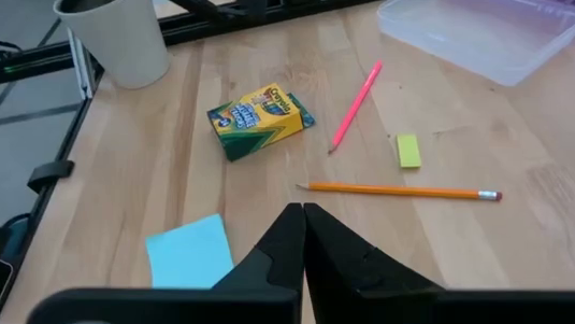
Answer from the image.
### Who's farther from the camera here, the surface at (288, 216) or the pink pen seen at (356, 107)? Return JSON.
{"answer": "pink pen seen at (356, 107)"}

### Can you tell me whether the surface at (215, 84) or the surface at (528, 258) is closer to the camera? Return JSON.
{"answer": "surface at (528, 258)"}

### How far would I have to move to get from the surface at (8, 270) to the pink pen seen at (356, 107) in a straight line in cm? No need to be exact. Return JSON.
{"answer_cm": 43}

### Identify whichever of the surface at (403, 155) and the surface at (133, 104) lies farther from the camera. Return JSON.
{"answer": "surface at (133, 104)"}

